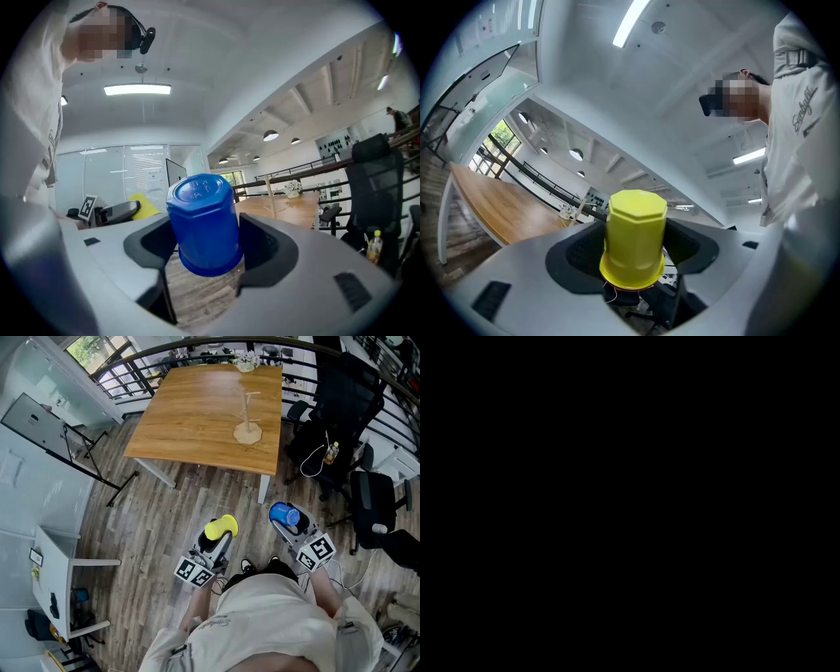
which nearer point (673,179) or point (660,125)	point (673,179)
point (602,132) depth value (m)	1.8
point (657,118) to point (714,140) straight line (m)	1.8
point (714,140) camera depth (m)	2.3
spatial distance point (660,125) to point (599,175) (m)	6.1
